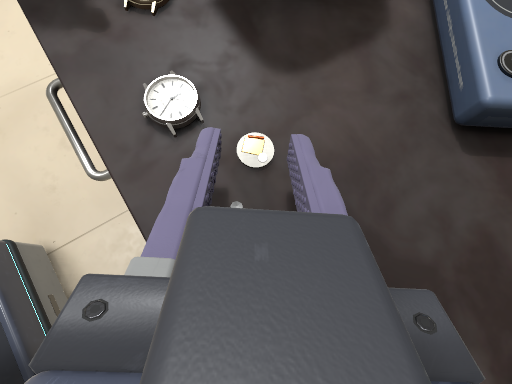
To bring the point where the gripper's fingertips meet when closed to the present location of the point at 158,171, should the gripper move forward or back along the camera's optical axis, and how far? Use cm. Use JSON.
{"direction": "forward", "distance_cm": 2.1}

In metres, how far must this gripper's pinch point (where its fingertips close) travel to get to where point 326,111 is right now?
0.07

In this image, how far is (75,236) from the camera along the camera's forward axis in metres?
0.90

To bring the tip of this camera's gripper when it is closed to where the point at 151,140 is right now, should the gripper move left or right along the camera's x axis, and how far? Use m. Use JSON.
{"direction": "left", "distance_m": 0.071}

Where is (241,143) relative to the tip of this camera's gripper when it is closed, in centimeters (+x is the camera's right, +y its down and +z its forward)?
(-0.9, -0.5, 2.8)

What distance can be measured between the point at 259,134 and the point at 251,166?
24 millimetres

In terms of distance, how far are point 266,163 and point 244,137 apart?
24mm

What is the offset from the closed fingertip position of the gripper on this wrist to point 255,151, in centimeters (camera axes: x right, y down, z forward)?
(0.0, 0.1, 2.6)

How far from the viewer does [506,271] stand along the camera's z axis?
18.5 centimetres

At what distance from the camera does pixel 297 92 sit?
0.690 ft

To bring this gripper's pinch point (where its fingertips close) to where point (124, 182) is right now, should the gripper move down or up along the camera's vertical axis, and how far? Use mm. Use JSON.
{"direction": "down", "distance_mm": 22}

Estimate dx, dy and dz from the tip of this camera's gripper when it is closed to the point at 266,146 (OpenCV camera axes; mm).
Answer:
(8, -3, 28)

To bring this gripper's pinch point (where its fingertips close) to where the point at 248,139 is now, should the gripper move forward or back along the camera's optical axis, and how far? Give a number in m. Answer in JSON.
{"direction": "forward", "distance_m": 0.028}

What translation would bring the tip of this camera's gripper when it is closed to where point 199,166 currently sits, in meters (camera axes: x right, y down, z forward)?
(-0.024, 0.017, -0.044)

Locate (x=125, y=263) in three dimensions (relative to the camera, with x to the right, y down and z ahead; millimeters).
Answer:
(-409, 224, 889)

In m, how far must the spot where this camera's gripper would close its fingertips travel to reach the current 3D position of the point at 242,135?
0.04

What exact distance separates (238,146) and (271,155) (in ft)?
0.08

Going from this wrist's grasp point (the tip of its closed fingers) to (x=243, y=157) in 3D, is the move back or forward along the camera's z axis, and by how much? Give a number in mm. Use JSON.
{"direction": "forward", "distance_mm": 25}

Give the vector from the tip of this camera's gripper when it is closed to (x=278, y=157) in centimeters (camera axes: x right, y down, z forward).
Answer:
(1.6, 0.4, 3.0)

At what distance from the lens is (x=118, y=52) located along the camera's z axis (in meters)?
0.21
